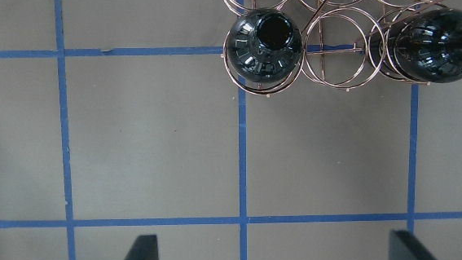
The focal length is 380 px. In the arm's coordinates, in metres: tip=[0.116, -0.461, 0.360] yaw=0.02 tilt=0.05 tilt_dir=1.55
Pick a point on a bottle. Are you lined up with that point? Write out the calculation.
Bottle: at (263, 39)
Spot straight below the gripper: (252, 132)
Gap right in the picture ≈ 0.004 m
Gap up in the picture ≈ 0.097 m
Picture right, in the arm's axes = (cos(yaw), sin(yaw)) = (cos(0.02), sin(0.02)) = (1.000, 0.020)
Picture up, in the arm's axes = (-sin(yaw), cos(yaw)) = (-0.020, 1.000)
Move = gap right × picture right + gap up × picture up = 0.004 × (1.000, 0.020) + 0.097 × (-0.020, 1.000) = (0.002, 0.097) m
Target = tip + move = (0.116, -0.461) + (0.002, 0.097) = (0.118, -0.364) m
Distance to move = √(0.002² + 0.097²) = 0.097 m
Lined up (within 0.02 m)? 0.097 ≥ 0.02, so no
